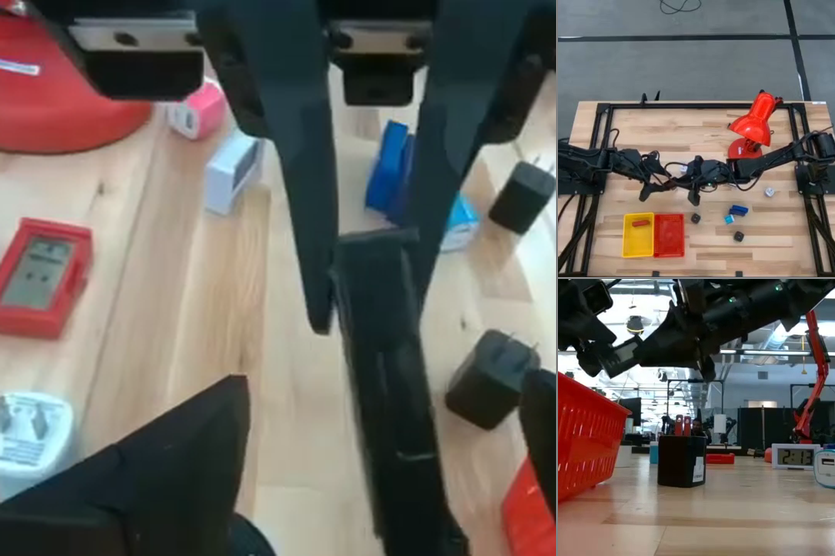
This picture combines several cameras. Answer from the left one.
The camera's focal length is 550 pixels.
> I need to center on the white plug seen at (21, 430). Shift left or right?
Left.
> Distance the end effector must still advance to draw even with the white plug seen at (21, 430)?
About 7.0 cm.
